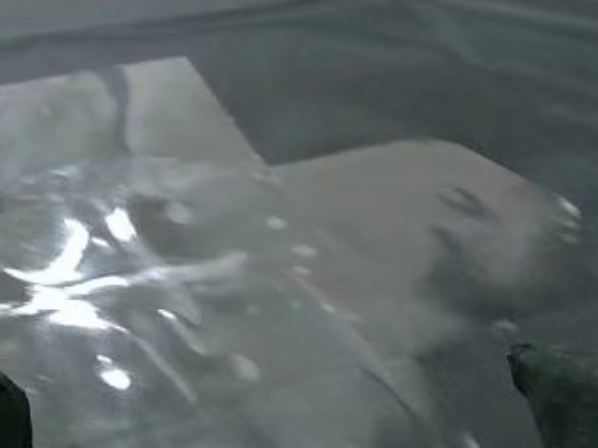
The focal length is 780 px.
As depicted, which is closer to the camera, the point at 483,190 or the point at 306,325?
the point at 306,325

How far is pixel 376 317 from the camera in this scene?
0.478 feet

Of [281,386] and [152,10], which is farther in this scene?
[152,10]

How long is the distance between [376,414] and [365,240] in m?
0.047

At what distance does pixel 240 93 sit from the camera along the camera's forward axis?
20.8 cm

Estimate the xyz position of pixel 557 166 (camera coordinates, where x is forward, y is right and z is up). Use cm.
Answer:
(19.7, 6.2, 1.3)

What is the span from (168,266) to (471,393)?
0.203ft

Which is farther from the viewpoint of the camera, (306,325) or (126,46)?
(126,46)

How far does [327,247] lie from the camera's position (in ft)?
0.528

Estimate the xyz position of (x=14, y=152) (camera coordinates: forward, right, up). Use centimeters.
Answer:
(17.8, -6.7, 1.7)

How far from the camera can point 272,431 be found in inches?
4.76

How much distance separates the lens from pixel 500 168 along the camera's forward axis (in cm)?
19.3

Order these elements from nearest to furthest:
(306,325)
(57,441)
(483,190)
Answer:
(57,441) → (306,325) → (483,190)

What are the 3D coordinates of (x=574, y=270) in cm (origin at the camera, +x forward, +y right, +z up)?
(16.5, 5.7, -1.0)

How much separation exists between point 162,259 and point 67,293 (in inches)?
0.81

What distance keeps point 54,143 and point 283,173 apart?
56mm

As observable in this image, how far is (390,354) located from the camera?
138 mm

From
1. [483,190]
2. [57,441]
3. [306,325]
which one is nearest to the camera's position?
[57,441]

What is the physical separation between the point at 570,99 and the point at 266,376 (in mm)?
135

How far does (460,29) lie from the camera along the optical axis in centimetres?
24.9

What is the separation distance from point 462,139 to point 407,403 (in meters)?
0.091

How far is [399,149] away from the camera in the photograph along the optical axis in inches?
7.67

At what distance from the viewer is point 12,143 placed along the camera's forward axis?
0.181 metres
